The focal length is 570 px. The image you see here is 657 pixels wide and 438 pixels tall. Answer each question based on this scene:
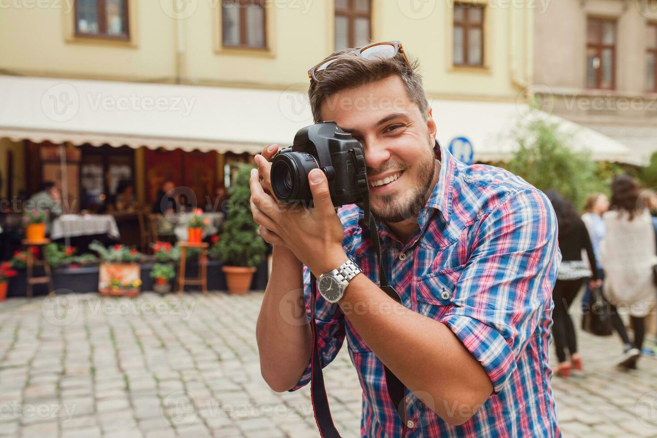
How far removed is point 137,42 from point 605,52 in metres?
12.0

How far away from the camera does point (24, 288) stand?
332 inches

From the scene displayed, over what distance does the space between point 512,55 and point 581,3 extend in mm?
2508

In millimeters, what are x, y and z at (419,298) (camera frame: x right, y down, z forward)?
(212, 186, 1338)

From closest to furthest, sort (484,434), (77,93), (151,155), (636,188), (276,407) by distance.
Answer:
(484,434)
(276,407)
(636,188)
(77,93)
(151,155)

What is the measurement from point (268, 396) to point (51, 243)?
18.3 ft

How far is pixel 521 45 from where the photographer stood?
47.6 feet

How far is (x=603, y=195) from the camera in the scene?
7848 mm

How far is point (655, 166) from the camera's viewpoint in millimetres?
13164

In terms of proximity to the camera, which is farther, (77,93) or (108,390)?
(77,93)

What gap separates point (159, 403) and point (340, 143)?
11.9ft

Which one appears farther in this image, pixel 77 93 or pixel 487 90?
pixel 487 90

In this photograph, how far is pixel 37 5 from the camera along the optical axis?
1155 cm

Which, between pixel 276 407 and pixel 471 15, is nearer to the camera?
pixel 276 407

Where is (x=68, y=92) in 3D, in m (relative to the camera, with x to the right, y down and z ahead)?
(-5.04, -2.45, 11.07)

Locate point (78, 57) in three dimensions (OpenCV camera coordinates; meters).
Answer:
(-5.18, -3.35, 11.84)

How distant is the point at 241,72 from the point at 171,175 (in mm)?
3072

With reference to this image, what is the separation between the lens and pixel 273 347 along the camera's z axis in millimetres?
1457

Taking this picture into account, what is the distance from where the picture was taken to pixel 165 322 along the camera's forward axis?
701 cm

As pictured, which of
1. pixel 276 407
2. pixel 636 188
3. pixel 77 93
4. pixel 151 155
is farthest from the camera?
pixel 151 155

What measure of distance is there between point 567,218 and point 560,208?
11cm

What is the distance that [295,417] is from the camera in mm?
4066

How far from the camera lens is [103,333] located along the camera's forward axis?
21.1 ft
